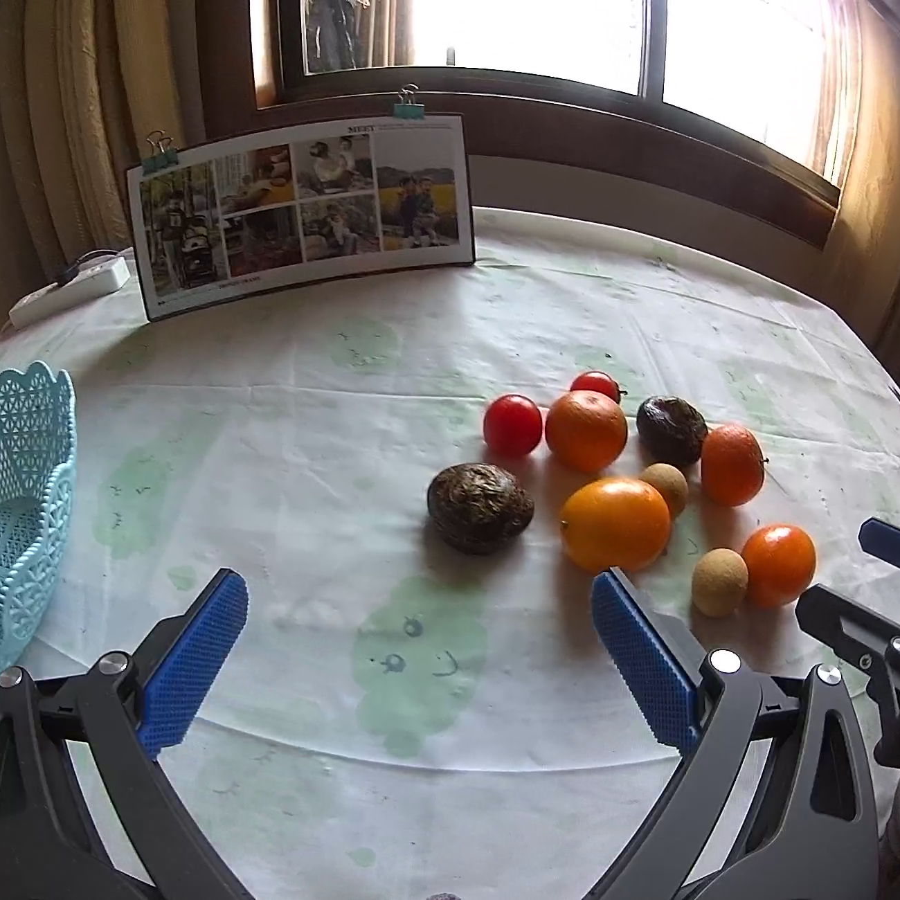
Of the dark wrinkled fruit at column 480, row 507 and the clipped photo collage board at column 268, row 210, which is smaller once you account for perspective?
the dark wrinkled fruit
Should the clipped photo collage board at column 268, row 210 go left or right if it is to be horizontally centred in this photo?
right
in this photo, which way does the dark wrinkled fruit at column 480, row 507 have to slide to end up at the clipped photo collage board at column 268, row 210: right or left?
left
